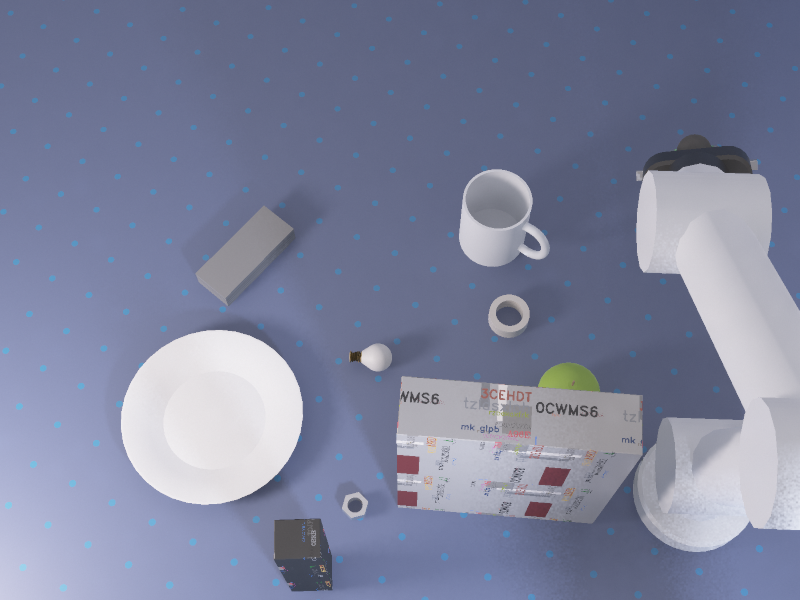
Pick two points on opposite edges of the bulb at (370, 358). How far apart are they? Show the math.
Physical span ≈ 4.9 cm
Edges: (349, 358), (391, 358)
Apparent span = 391 − 349 = 42 px
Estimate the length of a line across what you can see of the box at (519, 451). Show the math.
Physical span ≈ 21.3 cm
Edges: (397, 441), (637, 461)
Apparent span = √((637 − 397)² + (461 − 441)²) = 241 px
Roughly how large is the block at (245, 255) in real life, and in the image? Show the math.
Physical span ≈ 12.2 cm
Edges: (210, 291), (281, 220)
Apparent span = √((281 − 210)² + (291 − 220)²) = 100 px
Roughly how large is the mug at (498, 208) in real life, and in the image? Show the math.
Physical span ≈ 11.2 cm
Edges: (492, 170), (507, 262)
Apparent span = √((507 − 492)² + (262 − 170)²) = 93 px
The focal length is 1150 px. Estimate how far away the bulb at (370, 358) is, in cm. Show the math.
Depth = focal length × physical span / apparent span = 1150 × 4.9 / 42 = 134.2 cm
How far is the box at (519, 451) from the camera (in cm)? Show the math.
Depth = focal length × physical span / apparent span = 1150 × 21.3 / 241 = 101.6 cm
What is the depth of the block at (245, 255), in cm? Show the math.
Depth = focal length × physical span / apparent span = 1150 × 12.2 / 100 = 140.3 cm
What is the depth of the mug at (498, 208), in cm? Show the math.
Depth = focal length × physical span / apparent span = 1150 × 11.2 / 93 = 138.5 cm
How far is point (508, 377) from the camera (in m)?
1.32
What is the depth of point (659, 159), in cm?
121.8
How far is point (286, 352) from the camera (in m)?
1.34
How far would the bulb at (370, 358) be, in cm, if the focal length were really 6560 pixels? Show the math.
Depth = focal length × physical span / apparent span = 6560 × 4.9 / 42 = 765.3 cm
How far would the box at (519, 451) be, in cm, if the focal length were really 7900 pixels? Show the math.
Depth = focal length × physical span / apparent span = 7900 × 21.3 / 241 = 698.2 cm
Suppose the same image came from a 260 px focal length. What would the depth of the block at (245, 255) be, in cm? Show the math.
Depth = focal length × physical span / apparent span = 260 × 12.2 / 100 = 31.7 cm
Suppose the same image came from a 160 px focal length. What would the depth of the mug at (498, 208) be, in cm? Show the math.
Depth = focal length × physical span / apparent span = 160 × 11.2 / 93 = 19.3 cm
